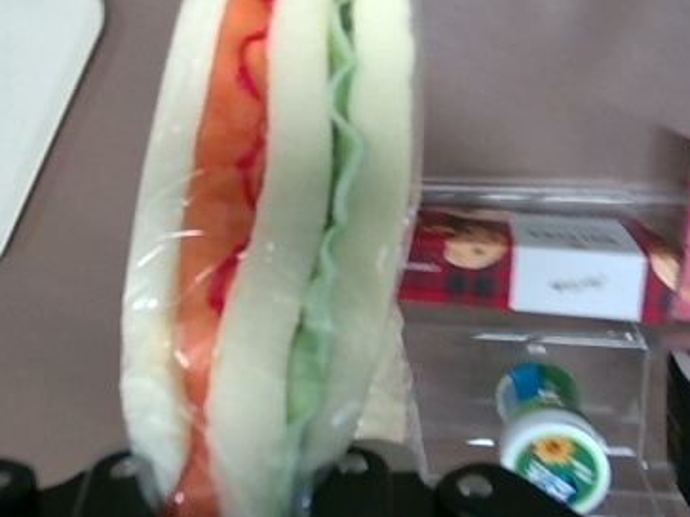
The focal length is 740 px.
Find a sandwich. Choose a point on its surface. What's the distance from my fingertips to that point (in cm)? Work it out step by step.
Where the fingertips would meet: at (279, 402), depth ~ 15.5 cm
Sandwich: at (272, 246), depth ~ 12.2 cm
Forward = object depth - fingertip depth = 12.2 - 15.5 = -3.3 cm
Right of the fingertips ~ 0.1 cm
Down from the fingertips ~ -3.8 cm
Total distance = sqrt(forward**2 + right**2 + down**2) = sqrt((-3.3)**2 + 0.1**2 + (-3.8)**2) = 5.0 cm
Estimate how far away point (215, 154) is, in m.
0.133
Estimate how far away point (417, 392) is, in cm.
53.9
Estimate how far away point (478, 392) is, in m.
0.533
